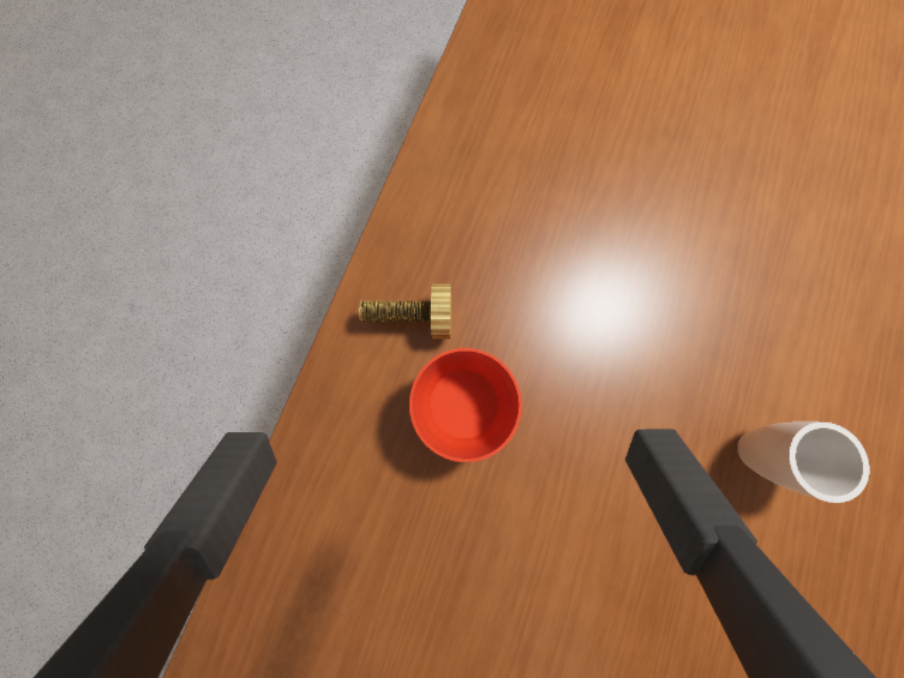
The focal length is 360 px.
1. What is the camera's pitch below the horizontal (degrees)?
around 80°
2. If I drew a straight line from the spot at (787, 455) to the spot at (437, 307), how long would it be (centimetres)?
around 27.4 centimeters
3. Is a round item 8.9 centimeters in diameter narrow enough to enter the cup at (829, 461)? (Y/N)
N
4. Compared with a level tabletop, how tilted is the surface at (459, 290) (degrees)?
around 0°
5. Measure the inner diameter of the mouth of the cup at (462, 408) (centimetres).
around 7.8 centimeters
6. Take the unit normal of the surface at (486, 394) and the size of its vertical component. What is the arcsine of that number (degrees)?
around 89°
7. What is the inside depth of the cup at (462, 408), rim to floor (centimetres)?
around 5.2 centimeters
